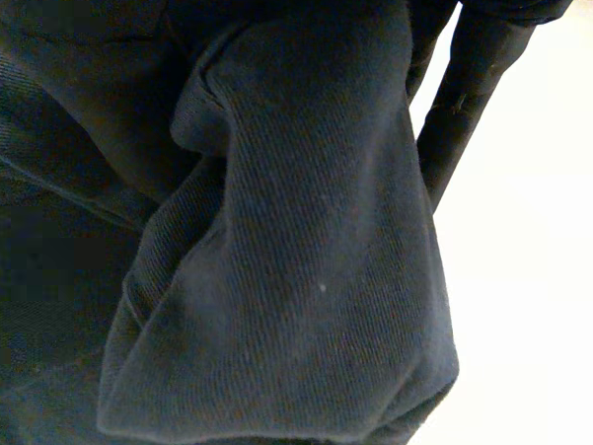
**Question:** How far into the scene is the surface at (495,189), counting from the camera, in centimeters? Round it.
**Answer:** 64 cm

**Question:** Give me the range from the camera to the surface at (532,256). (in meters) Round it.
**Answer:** 0.59 m

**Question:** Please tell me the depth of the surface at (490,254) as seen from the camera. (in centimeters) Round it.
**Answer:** 58 cm

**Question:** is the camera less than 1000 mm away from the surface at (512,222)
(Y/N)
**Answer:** Y

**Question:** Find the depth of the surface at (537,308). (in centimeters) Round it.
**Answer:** 56 cm

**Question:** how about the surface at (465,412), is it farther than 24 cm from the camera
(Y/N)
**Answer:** Y

